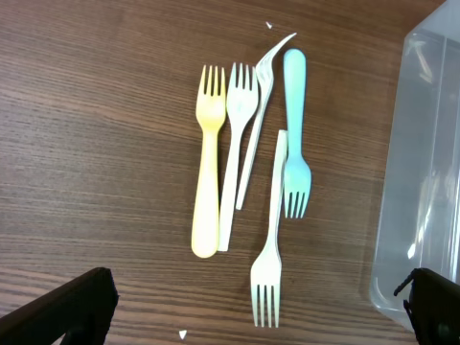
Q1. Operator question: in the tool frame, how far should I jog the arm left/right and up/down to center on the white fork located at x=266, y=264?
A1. 3 mm to the right, then 113 mm down

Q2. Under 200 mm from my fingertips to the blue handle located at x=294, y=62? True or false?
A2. false

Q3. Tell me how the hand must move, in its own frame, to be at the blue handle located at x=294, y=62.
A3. 29 mm to the right, then 37 mm up, then 237 mm forward

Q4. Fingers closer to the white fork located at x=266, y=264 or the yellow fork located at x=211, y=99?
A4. the white fork

